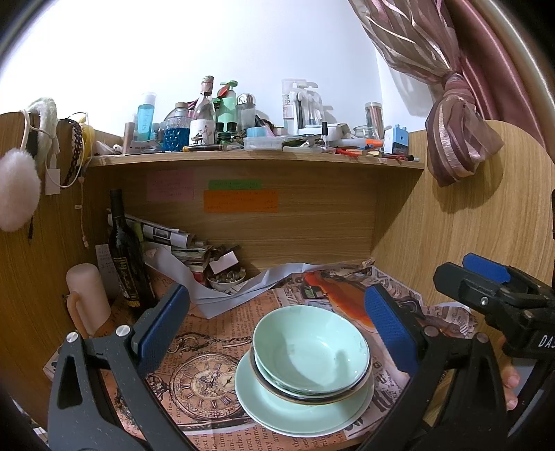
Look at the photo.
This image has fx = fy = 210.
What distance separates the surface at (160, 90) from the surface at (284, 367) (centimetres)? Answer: 73.0 centimetres
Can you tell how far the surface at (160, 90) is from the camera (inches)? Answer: 18.7 inches
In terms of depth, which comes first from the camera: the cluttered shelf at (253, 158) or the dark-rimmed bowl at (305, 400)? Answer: The dark-rimmed bowl
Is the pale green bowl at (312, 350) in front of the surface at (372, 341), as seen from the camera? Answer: Yes
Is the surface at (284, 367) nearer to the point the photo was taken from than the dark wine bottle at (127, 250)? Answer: Yes
